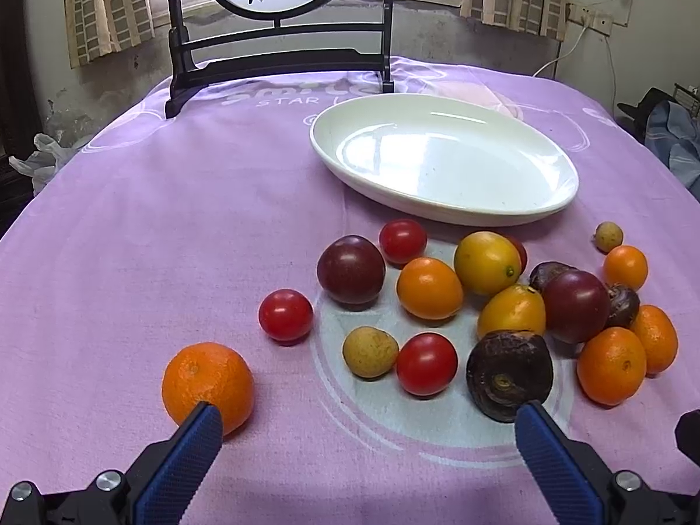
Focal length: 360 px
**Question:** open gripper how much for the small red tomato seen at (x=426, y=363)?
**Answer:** 3.1 cm

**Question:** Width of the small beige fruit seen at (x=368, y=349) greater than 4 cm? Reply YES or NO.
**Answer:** NO

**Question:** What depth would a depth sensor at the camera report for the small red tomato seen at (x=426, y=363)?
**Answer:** 16.3 cm

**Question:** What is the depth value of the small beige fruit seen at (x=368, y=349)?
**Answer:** 17.0 cm

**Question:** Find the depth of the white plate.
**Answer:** 32.5 cm

